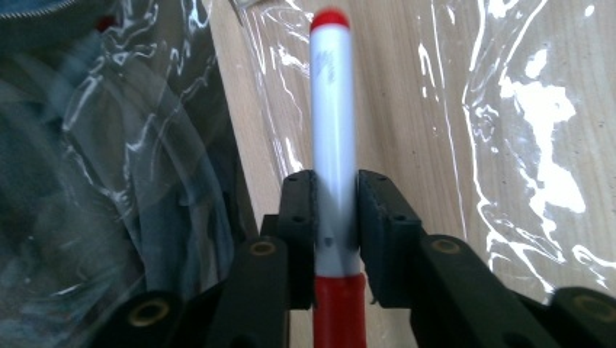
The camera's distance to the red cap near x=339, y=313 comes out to 10 cm.
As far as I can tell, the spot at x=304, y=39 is 18 cm from the camera.
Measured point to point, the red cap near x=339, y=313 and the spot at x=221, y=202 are 18 cm apart.
